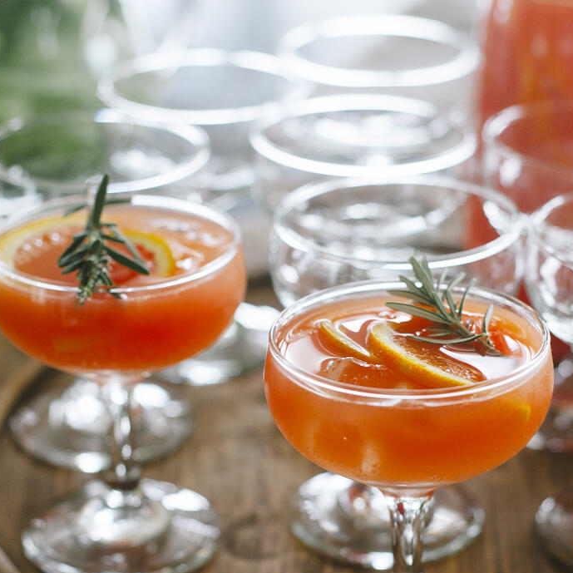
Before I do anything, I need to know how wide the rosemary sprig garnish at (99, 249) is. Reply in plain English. It measures about 1.0 inches.
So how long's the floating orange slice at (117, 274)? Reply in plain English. My estimate is 2.6 inches.
